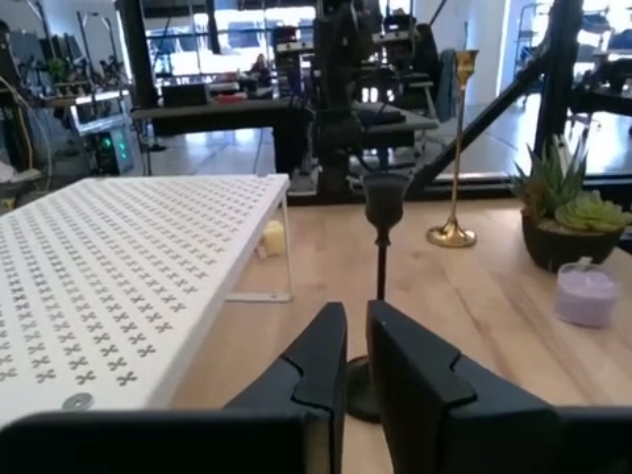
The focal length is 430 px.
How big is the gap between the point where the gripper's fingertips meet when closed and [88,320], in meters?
0.139

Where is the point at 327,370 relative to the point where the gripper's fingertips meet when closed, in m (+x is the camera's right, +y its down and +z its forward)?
(-0.007, 0.002, -0.040)

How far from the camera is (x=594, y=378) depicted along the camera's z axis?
33.4 cm

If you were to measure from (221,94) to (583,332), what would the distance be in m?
1.059

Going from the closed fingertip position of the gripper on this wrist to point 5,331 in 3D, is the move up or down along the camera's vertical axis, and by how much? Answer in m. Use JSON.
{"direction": "down", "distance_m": 0.022}

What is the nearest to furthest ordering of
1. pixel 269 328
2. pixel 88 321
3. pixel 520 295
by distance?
pixel 88 321
pixel 269 328
pixel 520 295

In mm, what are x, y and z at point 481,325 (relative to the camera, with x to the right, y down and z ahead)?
(157, 85, 406)

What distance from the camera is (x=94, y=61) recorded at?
15.492ft

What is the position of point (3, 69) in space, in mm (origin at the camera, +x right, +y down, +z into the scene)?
(-2676, -1435, 3591)

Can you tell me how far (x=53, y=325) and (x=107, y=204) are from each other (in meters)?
0.195

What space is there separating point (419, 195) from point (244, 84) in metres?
0.899

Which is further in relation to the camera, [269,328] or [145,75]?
[145,75]

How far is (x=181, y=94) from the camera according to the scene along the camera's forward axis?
1.081m

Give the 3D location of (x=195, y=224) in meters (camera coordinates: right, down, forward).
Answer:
(-0.086, -0.009, 0.304)

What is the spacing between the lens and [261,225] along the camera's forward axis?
1.018ft

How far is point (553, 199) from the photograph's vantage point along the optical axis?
491mm

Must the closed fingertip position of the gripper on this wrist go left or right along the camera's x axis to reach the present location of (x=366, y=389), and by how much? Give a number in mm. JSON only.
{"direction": "right", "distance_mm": 29}

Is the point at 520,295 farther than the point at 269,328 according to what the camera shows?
Yes

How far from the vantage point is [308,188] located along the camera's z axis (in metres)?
0.793

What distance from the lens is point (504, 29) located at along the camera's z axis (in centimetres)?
431.1

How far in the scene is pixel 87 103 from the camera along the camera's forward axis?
476.6 cm

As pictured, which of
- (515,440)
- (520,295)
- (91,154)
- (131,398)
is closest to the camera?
(515,440)

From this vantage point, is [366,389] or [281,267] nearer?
[366,389]

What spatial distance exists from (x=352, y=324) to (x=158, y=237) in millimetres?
214

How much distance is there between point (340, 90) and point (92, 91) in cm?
495.2

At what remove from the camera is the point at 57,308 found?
0.202m

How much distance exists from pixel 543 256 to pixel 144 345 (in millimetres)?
466
